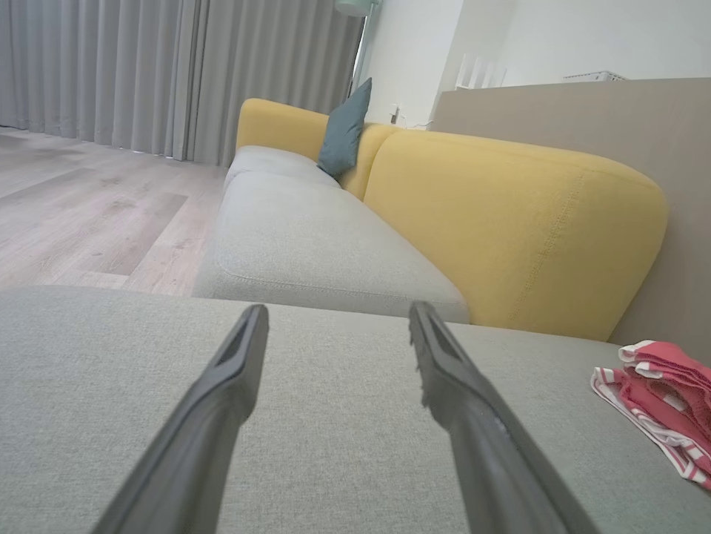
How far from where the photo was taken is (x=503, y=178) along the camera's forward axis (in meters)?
0.837

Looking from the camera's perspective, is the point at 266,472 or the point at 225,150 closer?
the point at 266,472

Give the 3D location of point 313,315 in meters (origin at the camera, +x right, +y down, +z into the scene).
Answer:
(-0.056, 0.065, 0.483)

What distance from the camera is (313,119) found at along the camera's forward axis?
271.6 cm

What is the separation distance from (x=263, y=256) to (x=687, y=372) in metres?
0.617

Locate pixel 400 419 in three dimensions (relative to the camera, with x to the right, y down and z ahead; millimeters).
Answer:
(40, 136, 319)

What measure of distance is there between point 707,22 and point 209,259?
1.429 m

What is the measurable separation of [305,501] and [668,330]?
0.855m

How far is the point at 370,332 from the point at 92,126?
12.240 feet

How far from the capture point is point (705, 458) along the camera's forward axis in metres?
0.342

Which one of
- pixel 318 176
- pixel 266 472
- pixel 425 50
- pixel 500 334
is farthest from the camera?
pixel 425 50

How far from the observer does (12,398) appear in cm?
24.2

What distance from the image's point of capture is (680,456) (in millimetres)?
366

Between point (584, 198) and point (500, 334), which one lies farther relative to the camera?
point (584, 198)

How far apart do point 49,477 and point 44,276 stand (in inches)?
43.82

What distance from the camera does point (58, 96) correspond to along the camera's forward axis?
9.568ft

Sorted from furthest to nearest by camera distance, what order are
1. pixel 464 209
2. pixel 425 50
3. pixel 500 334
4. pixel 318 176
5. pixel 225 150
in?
pixel 225 150, pixel 425 50, pixel 318 176, pixel 464 209, pixel 500 334

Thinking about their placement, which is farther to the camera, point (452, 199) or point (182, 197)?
point (182, 197)

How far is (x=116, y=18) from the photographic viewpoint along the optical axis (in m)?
2.842

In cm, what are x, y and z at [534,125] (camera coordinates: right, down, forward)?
(58.2, -46.0, 122.2)

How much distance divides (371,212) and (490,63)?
114.2cm

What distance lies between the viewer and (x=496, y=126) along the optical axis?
140.7cm

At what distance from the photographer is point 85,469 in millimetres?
209
